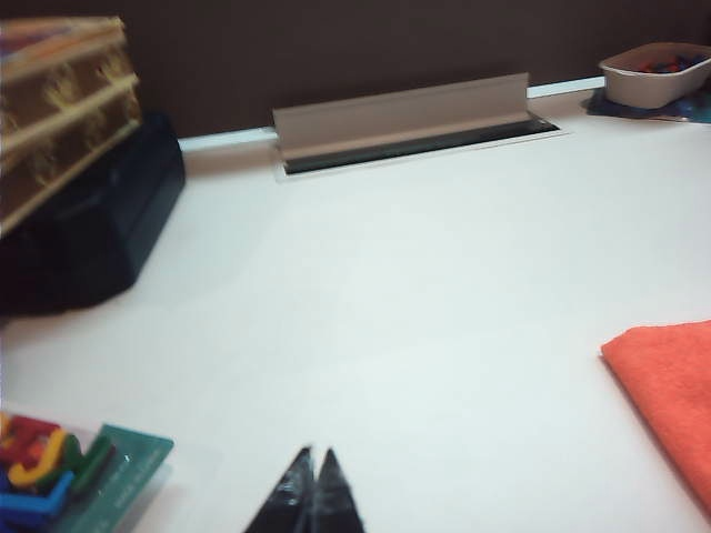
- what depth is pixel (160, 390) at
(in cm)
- 34.4 cm, roughly.
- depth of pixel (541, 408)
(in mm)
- 310 mm from the camera.
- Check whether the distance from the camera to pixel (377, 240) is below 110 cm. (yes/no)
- Yes
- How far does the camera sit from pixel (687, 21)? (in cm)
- I'd estimate 76.5 cm.
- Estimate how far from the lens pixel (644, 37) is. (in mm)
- Close to 767 mm.
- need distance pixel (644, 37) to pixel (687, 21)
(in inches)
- Looks like 2.8 in.
